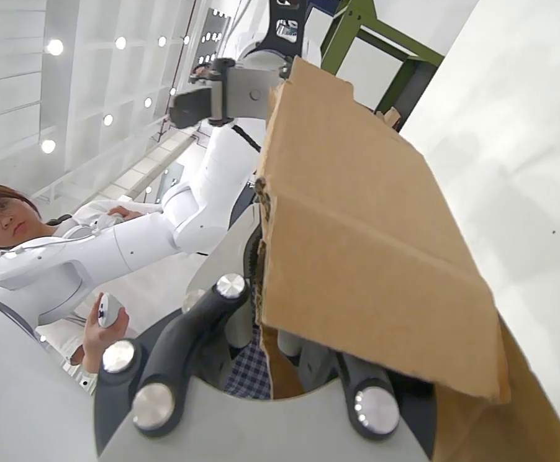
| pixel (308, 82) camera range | 5.2 inches. |
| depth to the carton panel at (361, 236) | 3.1 inches. |
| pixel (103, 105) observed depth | 179.6 inches. |
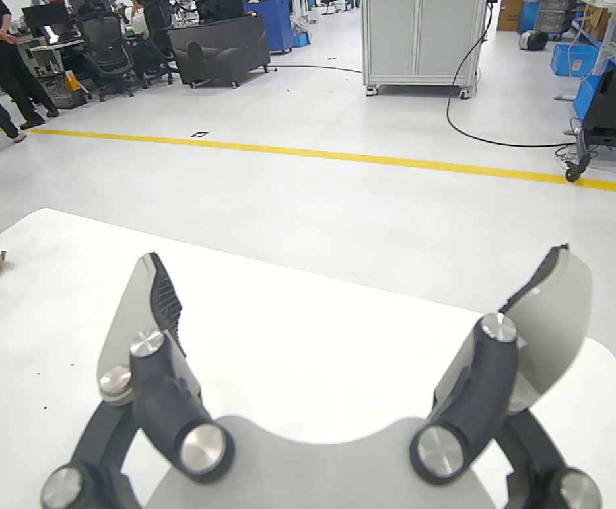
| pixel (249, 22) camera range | 95.4 inches. |
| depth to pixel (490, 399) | 2.4 inches. |
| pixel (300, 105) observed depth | 105.1 inches. |
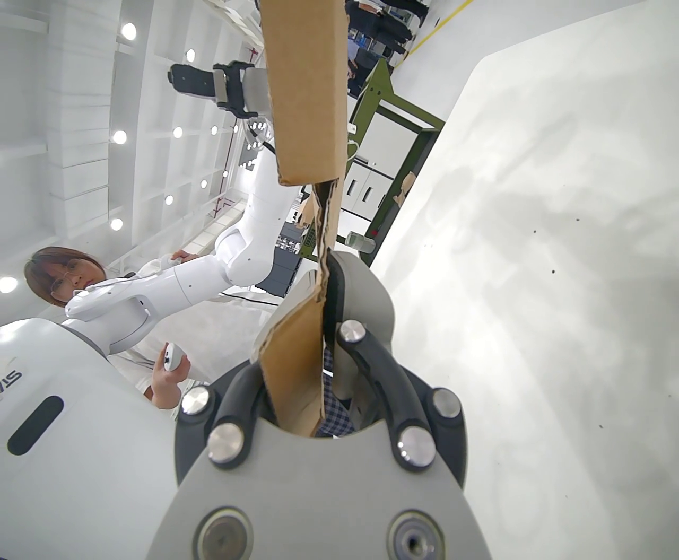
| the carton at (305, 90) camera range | 2.8 inches. |
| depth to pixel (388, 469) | 2.1 inches. |
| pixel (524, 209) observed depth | 10.8 inches. |
